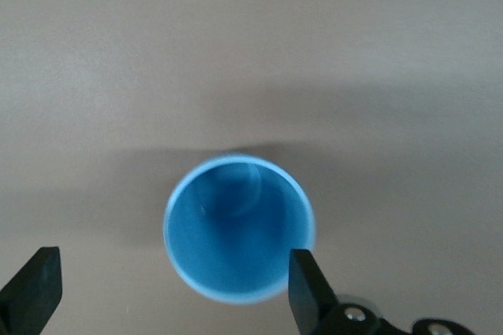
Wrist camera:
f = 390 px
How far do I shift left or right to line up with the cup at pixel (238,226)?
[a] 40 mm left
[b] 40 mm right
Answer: [b]
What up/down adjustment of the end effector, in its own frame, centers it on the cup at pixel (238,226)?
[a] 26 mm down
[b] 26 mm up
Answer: [a]
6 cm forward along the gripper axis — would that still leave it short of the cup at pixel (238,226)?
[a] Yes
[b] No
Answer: [a]
